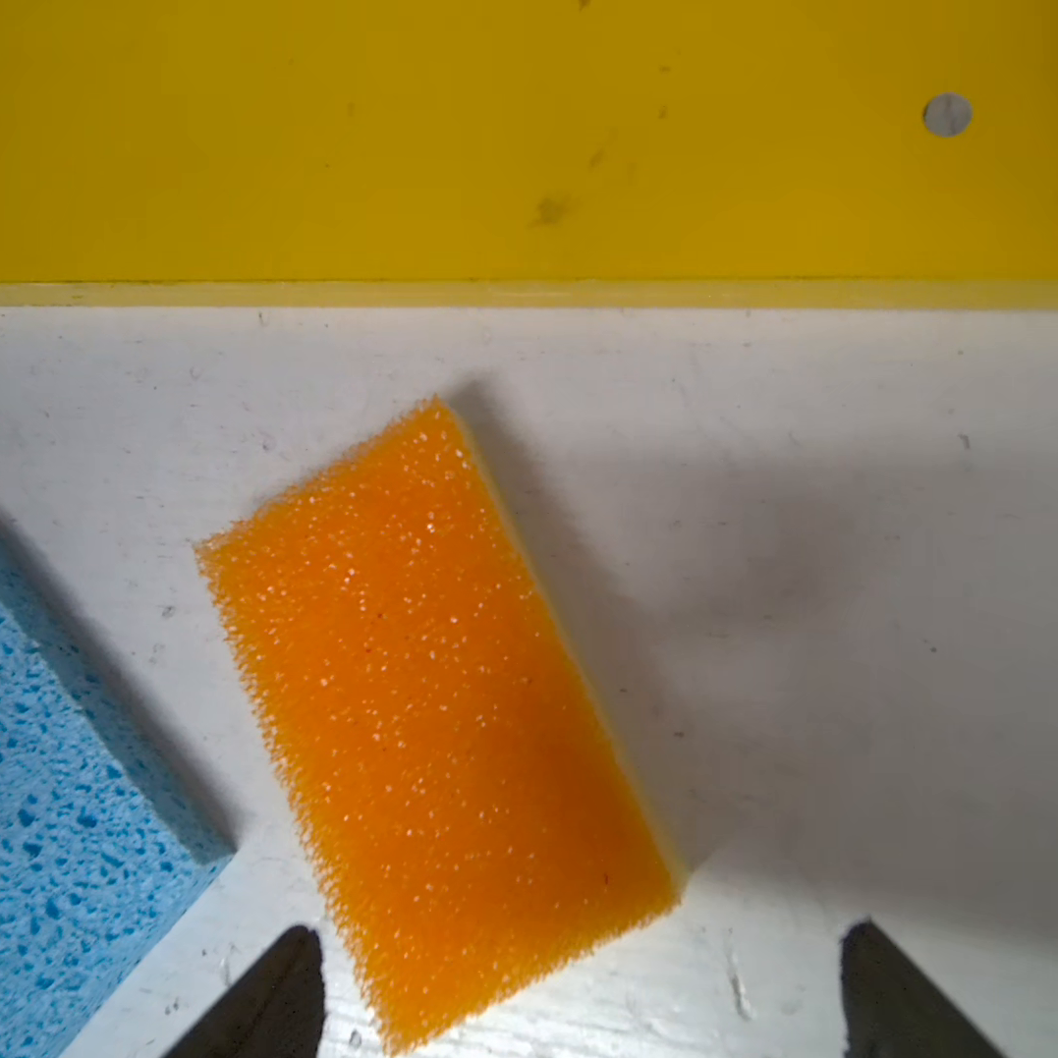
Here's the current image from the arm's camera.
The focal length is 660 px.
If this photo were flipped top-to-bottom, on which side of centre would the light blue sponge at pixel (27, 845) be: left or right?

left

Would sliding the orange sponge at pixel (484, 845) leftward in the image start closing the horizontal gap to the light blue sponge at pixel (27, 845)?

yes

